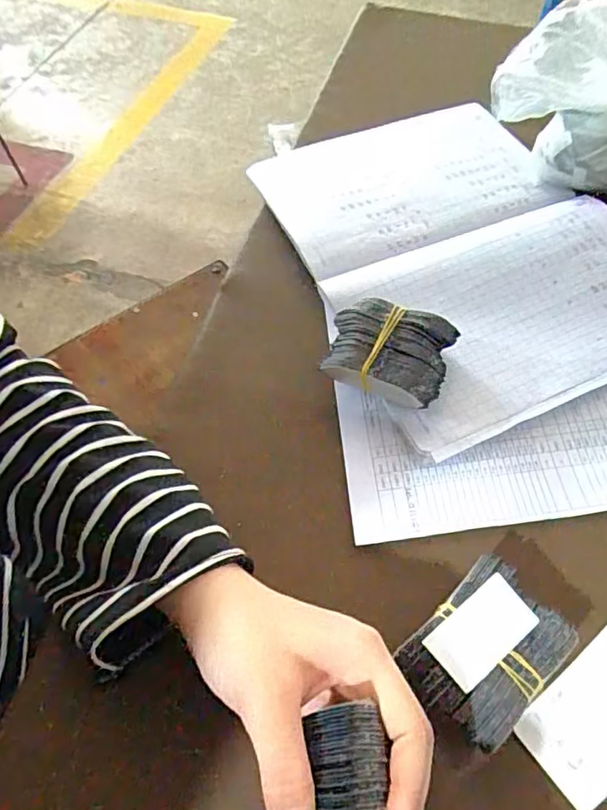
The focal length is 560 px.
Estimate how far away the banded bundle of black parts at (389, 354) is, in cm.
37.9
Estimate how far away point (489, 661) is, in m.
0.27
